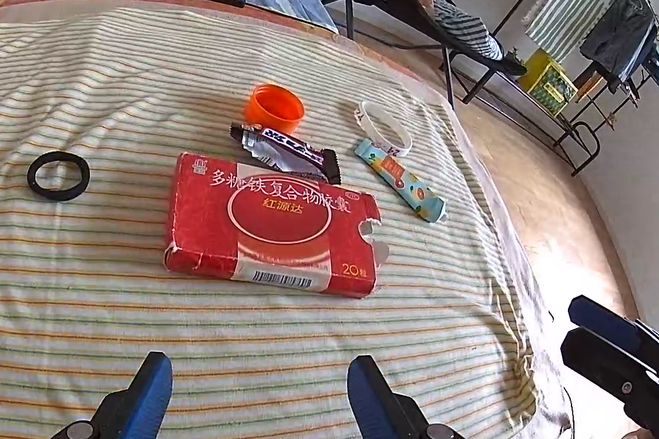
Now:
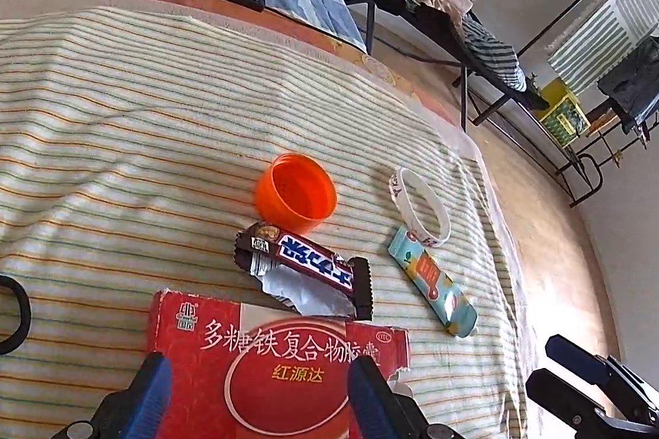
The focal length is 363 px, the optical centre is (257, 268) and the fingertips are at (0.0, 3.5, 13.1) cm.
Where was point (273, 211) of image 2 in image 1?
[258, 117]
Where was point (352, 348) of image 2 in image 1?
[325, 197]
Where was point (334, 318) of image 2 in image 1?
[308, 177]
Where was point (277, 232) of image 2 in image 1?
[261, 126]
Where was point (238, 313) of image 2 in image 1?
[235, 168]
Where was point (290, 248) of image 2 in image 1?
[271, 135]
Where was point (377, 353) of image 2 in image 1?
[347, 205]
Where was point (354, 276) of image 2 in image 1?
[324, 158]
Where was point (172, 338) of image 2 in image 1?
[189, 176]
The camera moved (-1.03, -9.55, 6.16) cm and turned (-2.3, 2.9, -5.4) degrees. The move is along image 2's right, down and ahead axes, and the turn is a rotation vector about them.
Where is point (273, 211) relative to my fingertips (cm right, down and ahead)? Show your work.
Same point in image 1: (258, 117)
Lens distortion: too large to triangulate
Depth by eye: about 19.8 cm
Right of the camera = (x - centre x) * depth / focal length = (273 - 257) * 19.8 / 363 = 0.9 cm
Down from the camera = (y - centre y) * depth / focal length = (211 - 268) * 19.8 / 363 = -3.1 cm
Offset = (right, down, depth) - fingertips = (0.9, -3.1, 19.8) - (0.0, 3.5, 13.1) = (0.9, -6.6, 6.7) cm
Between the fingers? no
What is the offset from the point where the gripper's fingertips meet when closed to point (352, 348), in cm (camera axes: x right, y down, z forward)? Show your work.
Same point in image 1: (325, 197)
Lens distortion: small
With the camera's turn undone = (325, 197) rotated by (2.3, -2.9, 5.4) degrees = (314, 188)
Disparity in y = 188 - 348 = -160 px
Pixels from centre = 188 - 268 = -80 px
Depth = (focal length * move down - pixels from centre * move ahead) / disparity = (363 * (-9.55) - (-80) * 6.16) / (-160) = (-3466.65 - (-492.8)) / (-160) = -2973.85 / (-160) = 18.6 cm
Right of the camera: about 5.1 cm
Down from the camera: about 4.3 cm
Offset = (right, down, depth) - fingertips = (5.1, 4.3, 18.6) - (0.0, 3.5, 13.1) = (5.1, 0.8, 5.5) cm
Between the fingers? no
